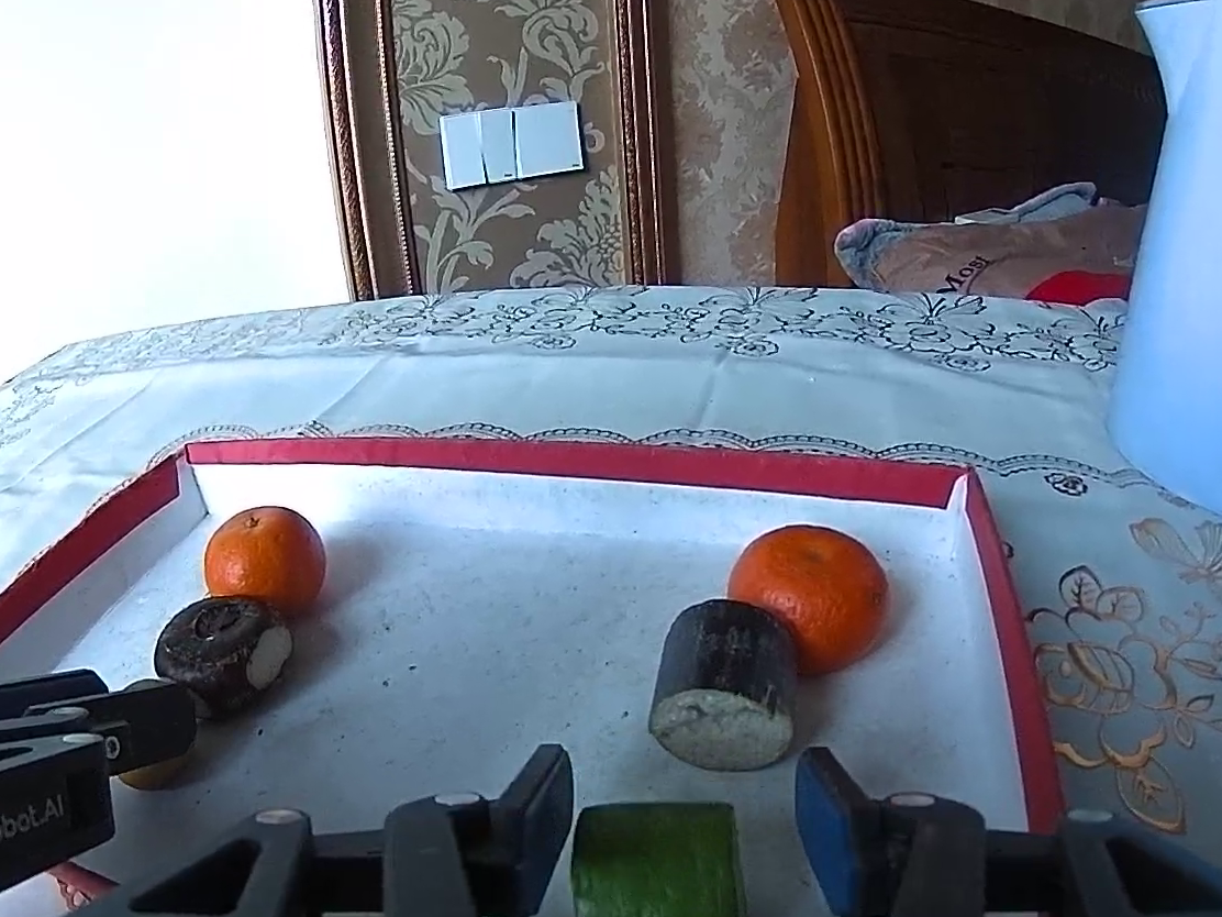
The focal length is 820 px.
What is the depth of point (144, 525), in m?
0.282
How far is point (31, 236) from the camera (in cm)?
65.6
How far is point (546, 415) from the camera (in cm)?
38.5
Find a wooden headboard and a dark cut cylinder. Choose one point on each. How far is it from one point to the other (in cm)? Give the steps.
Wooden headboard: at (930, 107), depth ≈ 111.0 cm
Dark cut cylinder: at (729, 667), depth ≈ 18.3 cm
Gap in the image plane ≈ 83.4 cm
Depth gap = 111.0 - 18.3 = 92.7 cm
Straight-line distance = sqrt(gap in the image plane^2 + depth gap^2) = sqrt(83.4^2 + 92.7^2) = 124.7 cm
